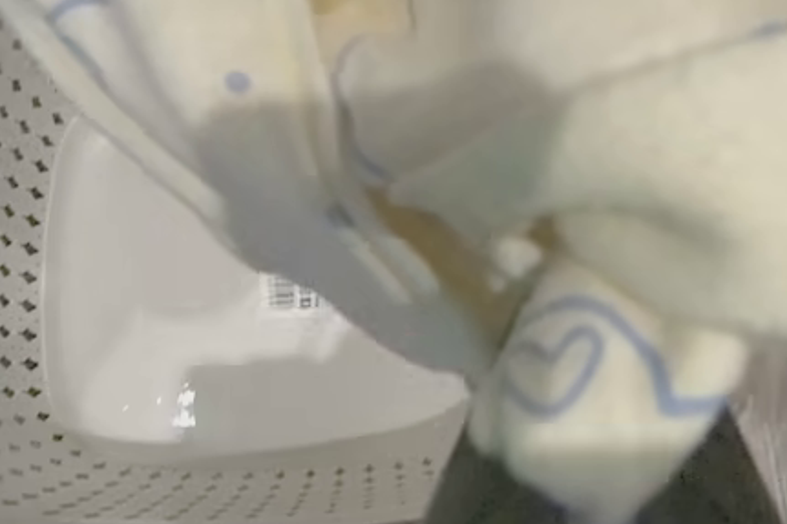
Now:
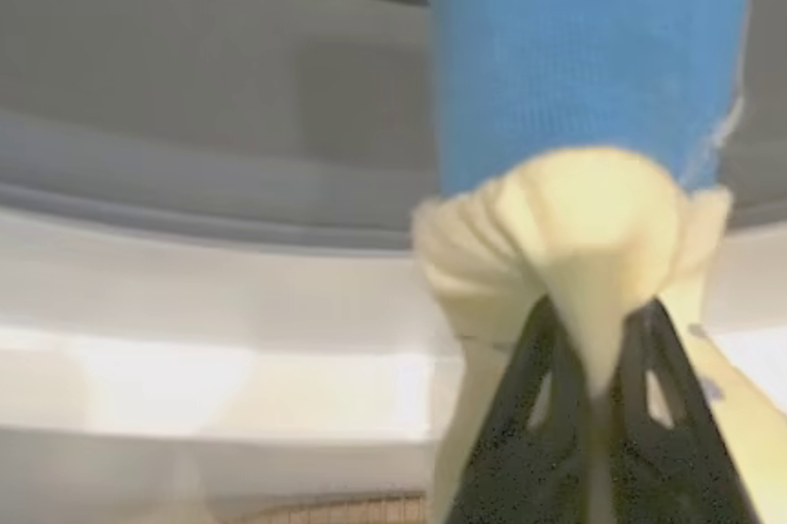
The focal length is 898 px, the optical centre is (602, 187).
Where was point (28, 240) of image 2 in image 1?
out of view
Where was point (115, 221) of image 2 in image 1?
out of view
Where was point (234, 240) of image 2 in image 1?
out of view
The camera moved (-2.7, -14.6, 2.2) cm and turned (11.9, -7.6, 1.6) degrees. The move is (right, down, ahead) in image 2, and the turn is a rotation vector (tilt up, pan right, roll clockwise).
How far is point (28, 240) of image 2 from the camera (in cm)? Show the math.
Match in image 1: out of view, so can't triangulate
Depth ≈ 16.6 cm
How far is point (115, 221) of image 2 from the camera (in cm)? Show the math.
Match in image 1: out of view, so can't triangulate
Depth ≈ 16.1 cm
